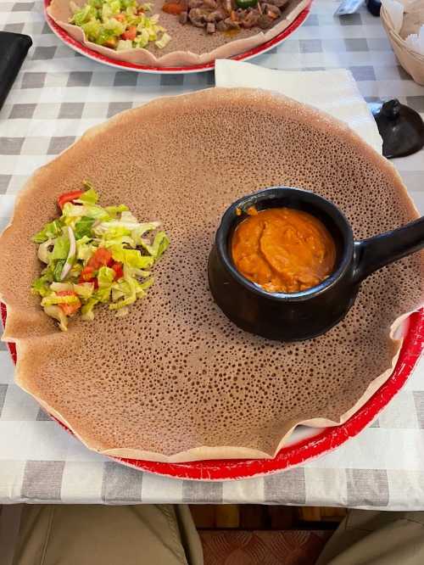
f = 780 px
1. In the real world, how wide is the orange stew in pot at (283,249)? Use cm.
roughly 8.5 centimeters
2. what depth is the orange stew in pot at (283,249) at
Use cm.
roughly 62.5 centimeters
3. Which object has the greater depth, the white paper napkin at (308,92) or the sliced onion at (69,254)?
the white paper napkin
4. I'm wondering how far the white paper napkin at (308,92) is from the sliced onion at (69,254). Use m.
roughly 0.334 meters
